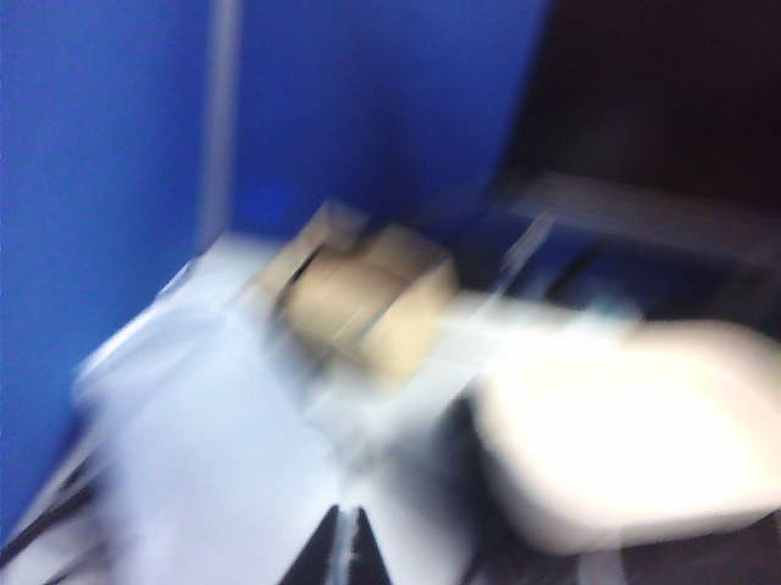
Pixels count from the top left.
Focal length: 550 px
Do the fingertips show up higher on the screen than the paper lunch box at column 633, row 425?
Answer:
No.
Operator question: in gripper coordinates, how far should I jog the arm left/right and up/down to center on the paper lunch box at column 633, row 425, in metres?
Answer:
The in-plane displacement from the gripper axis to the paper lunch box at column 633, row 425 amounts to 0.135 metres to the right and 0.131 metres down.
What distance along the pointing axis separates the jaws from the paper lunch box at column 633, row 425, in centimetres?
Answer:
The gripper's remaining advance to be level with the paper lunch box at column 633, row 425 is 16.8 centimetres.
